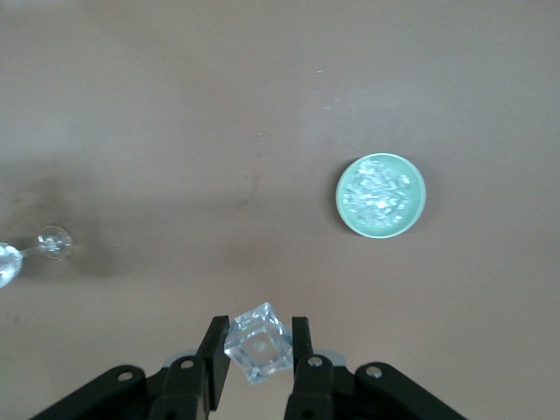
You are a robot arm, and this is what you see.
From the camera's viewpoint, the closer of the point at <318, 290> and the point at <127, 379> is the point at <127, 379>.
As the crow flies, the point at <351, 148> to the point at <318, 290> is 10.3 inches.
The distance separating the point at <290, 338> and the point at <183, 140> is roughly 19.4 inches.
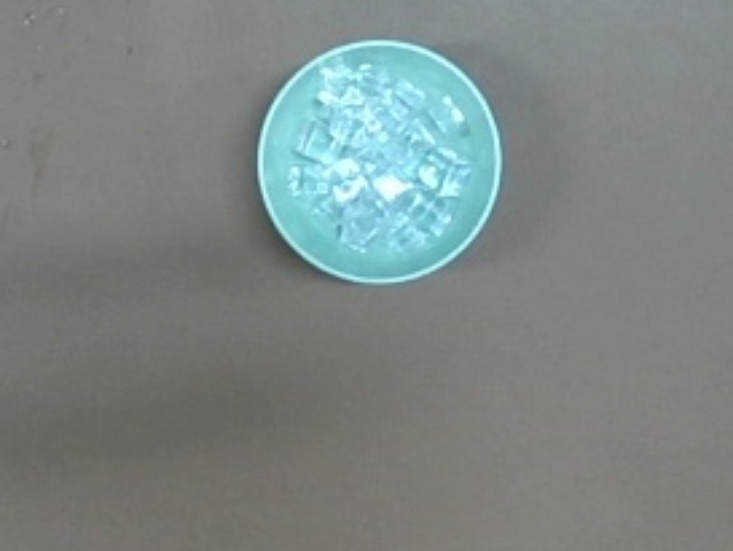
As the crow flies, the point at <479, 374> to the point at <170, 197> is 8.6 inches.
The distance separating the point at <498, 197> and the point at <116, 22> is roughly 9.8 inches.
